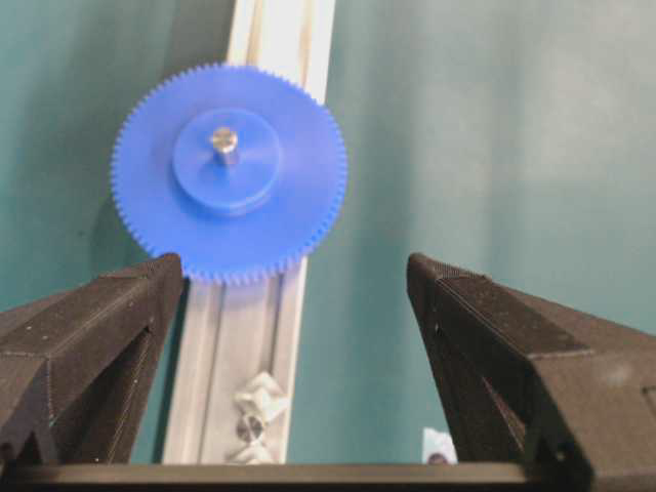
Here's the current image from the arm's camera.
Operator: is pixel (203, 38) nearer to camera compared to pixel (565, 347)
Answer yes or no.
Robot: No.
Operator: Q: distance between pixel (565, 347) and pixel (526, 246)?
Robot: 28.2 cm.
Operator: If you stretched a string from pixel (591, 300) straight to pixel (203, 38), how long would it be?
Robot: 28.2 cm.
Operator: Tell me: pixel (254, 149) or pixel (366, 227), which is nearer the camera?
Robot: Pixel (254, 149).
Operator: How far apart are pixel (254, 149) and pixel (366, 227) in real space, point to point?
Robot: 8.5 cm.
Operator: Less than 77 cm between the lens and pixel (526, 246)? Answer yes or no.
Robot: Yes.
